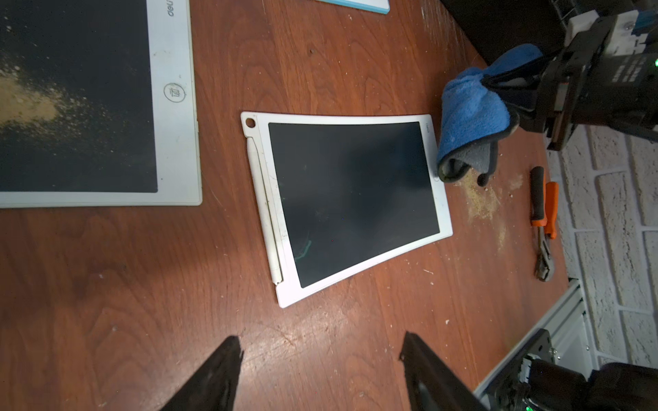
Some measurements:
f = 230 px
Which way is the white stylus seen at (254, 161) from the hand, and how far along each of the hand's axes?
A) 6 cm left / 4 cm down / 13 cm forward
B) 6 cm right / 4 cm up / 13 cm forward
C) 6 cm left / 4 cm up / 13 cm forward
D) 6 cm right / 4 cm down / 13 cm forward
C
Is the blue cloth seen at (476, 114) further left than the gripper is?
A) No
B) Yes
A
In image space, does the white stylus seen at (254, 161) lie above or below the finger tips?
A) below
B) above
B
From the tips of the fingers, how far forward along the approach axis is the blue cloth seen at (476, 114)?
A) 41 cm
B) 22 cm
B
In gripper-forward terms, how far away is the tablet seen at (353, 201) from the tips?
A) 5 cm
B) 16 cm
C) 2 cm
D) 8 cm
B
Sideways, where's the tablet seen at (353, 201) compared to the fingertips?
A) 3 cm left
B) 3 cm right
B
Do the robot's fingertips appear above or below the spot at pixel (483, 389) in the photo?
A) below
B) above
B
